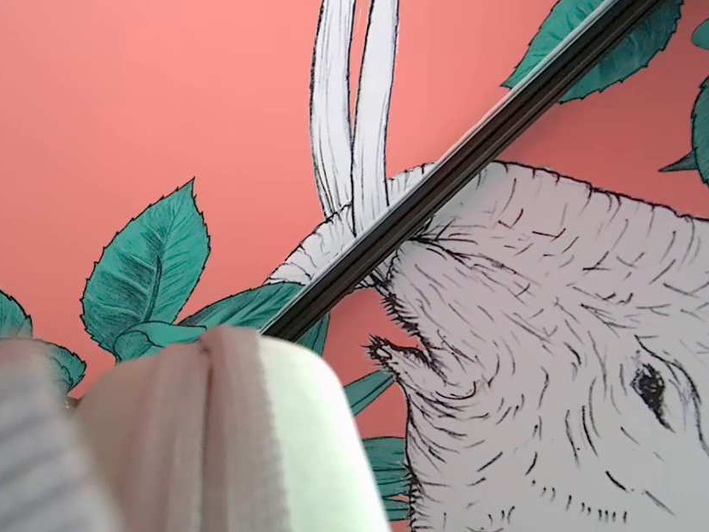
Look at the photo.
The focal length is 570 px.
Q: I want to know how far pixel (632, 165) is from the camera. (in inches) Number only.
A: 31.0
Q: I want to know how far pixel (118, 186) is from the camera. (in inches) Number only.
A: 20.3
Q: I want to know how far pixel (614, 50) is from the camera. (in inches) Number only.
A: 33.4
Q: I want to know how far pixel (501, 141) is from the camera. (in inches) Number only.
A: 32.9
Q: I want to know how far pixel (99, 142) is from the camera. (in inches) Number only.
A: 18.7
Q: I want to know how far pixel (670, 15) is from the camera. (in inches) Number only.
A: 33.1
